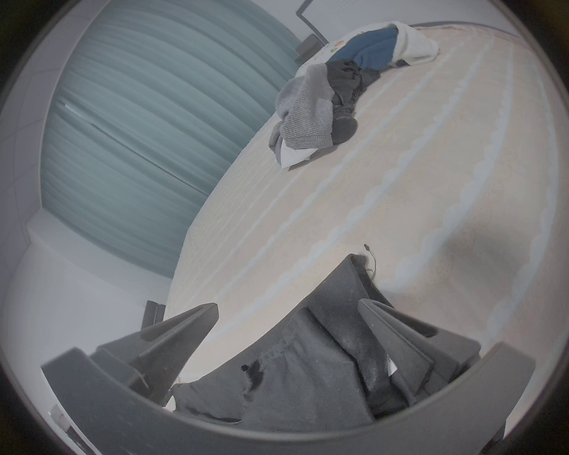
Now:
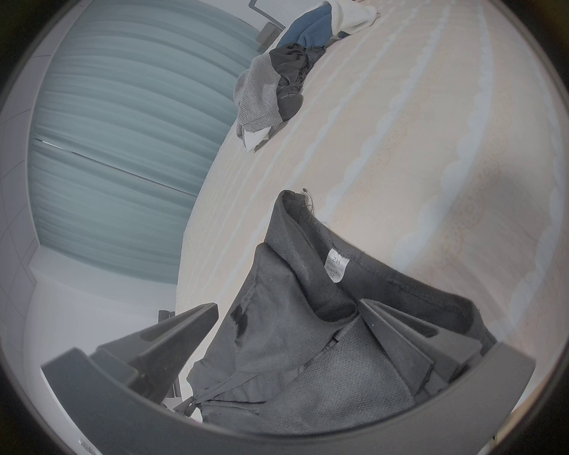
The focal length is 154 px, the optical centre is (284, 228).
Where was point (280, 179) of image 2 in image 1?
[328, 219]
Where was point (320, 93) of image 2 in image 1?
[383, 125]
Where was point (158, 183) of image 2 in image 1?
[171, 174]
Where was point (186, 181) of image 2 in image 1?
[199, 177]
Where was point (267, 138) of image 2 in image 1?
[308, 159]
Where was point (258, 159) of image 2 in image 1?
[294, 180]
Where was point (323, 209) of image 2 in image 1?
[390, 281]
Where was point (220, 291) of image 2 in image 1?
[227, 322]
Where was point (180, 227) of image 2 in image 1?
[185, 222]
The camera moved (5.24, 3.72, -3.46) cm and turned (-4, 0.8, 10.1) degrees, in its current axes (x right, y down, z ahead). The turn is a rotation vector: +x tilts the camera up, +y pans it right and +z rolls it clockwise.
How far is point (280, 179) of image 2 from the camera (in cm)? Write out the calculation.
In image 1: (328, 219)
Lens distortion: small
Corrected for the turn = (328, 219) rotated by (4, -0.8, -10.1) degrees = (323, 201)
Shift in x = 323 - 280 = 43 px
Pixels from centre = 323 - 284 = 39 px
Depth = (focal length * move right - pixels from centre * move ahead) / shift = (154 * 5.24 - 39 * (-3.46)) / 43 = (806.96 - (-134.94)) / 43 = 941.9 / 43 = 21.9 cm
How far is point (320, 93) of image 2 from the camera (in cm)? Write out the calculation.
In image 1: (383, 125)
Lens distortion: too large to triangulate
Depth: about 20.0 cm
